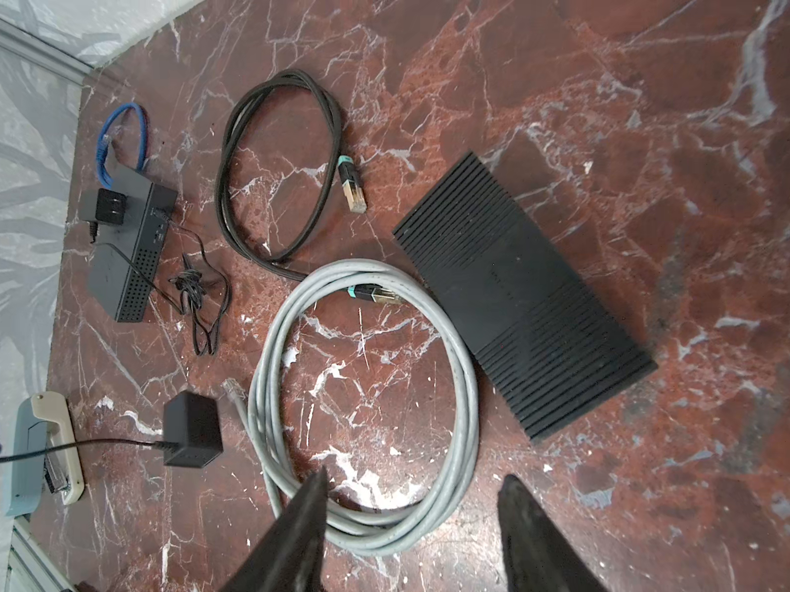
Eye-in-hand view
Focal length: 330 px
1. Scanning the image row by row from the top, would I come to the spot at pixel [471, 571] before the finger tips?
no
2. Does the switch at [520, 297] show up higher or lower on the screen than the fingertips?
higher
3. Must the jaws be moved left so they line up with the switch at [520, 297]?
no
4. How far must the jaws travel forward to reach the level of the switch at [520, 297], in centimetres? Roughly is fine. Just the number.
9
